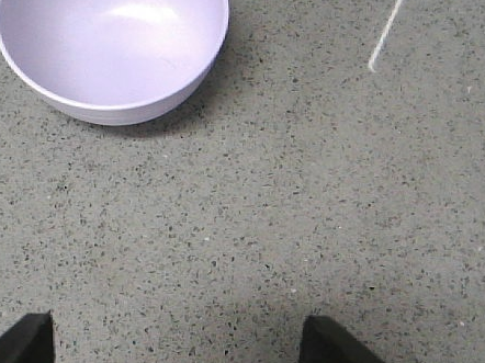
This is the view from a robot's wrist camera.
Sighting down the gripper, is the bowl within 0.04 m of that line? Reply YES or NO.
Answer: NO
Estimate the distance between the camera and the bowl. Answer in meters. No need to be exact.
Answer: 0.36
